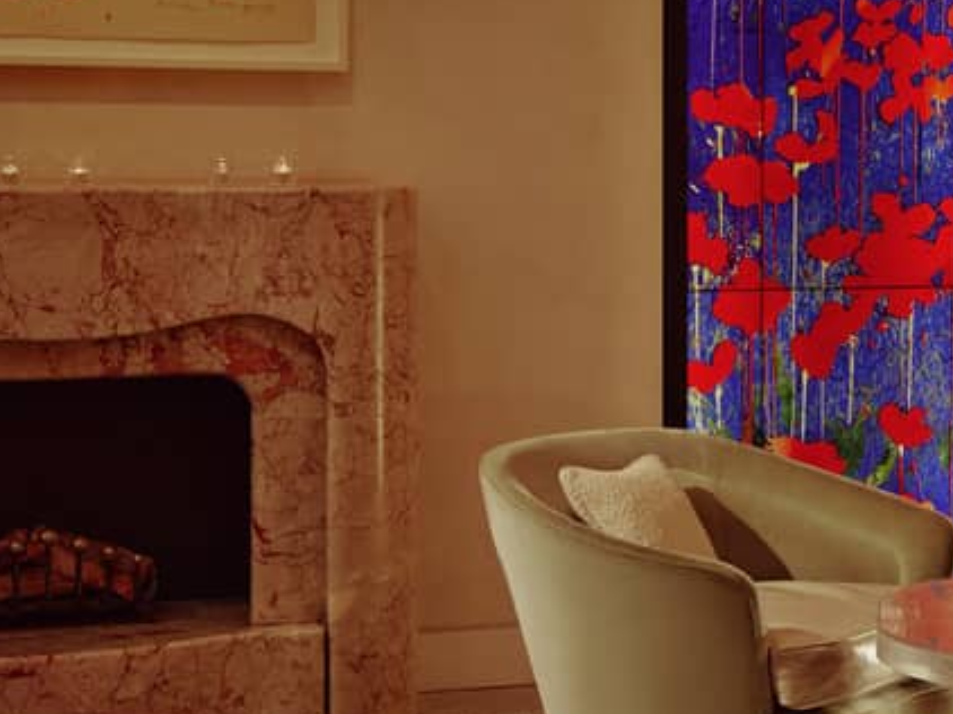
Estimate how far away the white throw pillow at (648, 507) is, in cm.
369.9
